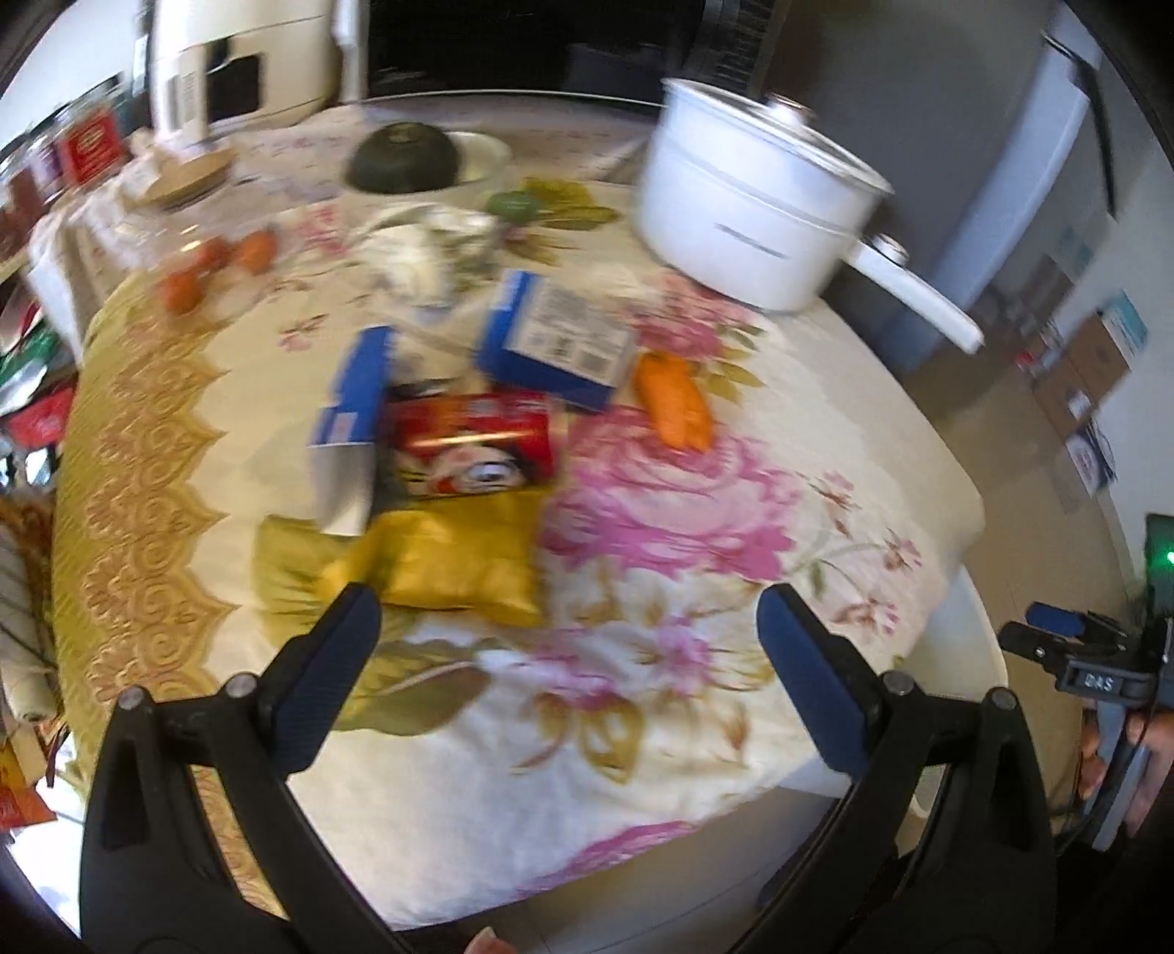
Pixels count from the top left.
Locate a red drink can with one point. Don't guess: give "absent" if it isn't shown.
column 474, row 439
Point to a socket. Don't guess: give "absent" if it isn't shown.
absent
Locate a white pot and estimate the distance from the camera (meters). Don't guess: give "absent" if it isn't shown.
column 749, row 213, 0.307 m
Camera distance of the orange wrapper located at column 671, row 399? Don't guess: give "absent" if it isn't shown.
0.277 m.
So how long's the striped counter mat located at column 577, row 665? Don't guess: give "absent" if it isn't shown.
absent
